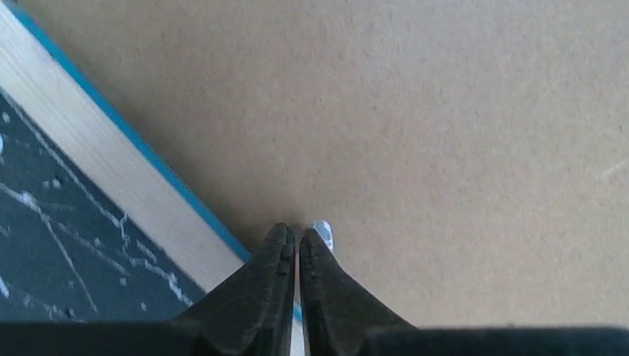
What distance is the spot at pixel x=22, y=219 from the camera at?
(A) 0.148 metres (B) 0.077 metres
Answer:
(A)
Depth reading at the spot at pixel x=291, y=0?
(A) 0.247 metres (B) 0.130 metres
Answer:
(B)
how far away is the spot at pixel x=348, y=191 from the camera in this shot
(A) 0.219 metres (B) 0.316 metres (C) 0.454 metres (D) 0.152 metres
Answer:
(D)
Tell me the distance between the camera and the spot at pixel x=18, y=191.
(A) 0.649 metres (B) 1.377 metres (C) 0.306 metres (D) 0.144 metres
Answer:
(D)
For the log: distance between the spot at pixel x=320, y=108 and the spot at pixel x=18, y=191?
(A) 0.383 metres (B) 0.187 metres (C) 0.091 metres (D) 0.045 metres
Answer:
(C)
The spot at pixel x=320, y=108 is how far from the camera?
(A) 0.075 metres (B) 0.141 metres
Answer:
(B)
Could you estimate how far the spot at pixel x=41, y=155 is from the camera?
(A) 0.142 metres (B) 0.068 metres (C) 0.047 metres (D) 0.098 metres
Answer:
(A)
